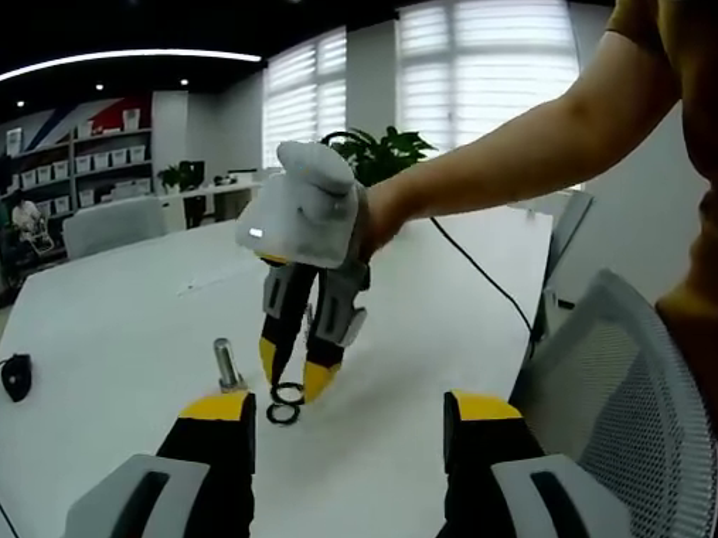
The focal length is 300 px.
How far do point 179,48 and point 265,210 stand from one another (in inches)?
167.76

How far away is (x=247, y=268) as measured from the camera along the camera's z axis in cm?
68.3

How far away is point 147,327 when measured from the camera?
39.8 cm

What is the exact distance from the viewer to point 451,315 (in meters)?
0.495

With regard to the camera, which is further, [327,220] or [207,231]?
[207,231]

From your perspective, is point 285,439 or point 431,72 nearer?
point 285,439

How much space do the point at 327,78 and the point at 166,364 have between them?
3.616 metres

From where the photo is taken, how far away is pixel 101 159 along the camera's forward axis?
9.719ft

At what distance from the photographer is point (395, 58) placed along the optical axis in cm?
237.2

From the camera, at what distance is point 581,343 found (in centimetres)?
27.6

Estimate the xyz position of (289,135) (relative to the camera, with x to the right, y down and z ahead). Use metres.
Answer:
(-0.914, -1.805, 3.667)

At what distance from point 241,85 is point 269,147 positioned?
1492 mm

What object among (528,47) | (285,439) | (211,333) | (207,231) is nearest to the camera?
(285,439)

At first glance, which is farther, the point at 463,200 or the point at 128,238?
the point at 128,238

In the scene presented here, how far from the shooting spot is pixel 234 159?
4544mm

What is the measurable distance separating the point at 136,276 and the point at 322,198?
2.233ft

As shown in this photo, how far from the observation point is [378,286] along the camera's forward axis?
60.1cm

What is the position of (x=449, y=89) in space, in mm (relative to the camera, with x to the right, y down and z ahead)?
(818, -1556, 2199)

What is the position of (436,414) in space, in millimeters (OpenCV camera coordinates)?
(84, 153, 284)

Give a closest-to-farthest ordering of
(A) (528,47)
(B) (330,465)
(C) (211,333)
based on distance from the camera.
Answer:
(B) (330,465)
(C) (211,333)
(A) (528,47)

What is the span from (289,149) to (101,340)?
451 millimetres

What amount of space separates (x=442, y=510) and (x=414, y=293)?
424 millimetres

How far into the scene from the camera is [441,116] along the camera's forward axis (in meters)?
2.334
